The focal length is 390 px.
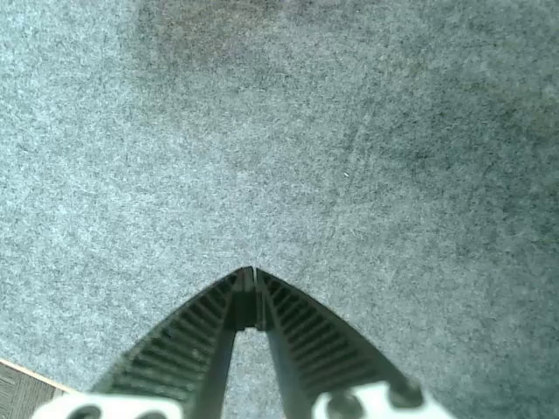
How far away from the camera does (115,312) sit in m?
0.284

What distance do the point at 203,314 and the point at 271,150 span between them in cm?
16.4

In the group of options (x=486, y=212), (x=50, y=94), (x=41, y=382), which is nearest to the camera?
(x=486, y=212)

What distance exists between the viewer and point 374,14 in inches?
9.24

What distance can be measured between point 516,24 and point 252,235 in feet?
0.657

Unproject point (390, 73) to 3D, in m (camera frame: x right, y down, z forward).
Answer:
(0.068, -0.082, 0.238)

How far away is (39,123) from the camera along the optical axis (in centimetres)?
27.4

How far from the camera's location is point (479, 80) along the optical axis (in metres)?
0.231

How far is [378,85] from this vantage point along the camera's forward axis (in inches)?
9.44

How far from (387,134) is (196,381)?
0.656ft

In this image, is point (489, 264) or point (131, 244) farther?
point (131, 244)

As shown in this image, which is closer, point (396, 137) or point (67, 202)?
point (396, 137)

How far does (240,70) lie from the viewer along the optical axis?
0.824ft

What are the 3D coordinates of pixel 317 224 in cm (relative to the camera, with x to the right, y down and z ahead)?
(2.6, 0.9, 25.6)

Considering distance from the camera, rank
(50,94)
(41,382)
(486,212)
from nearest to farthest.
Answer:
(486,212) → (50,94) → (41,382)

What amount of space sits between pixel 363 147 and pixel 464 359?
5.85 inches

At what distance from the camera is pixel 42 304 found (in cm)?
29.0

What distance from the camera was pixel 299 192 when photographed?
255 millimetres

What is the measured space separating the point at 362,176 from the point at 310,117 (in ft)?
0.163

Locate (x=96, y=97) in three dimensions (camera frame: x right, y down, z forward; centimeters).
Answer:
(-12.2, -7.6, 26.7)

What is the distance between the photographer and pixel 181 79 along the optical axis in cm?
25.7

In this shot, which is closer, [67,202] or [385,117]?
[385,117]

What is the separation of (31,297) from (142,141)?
0.144m
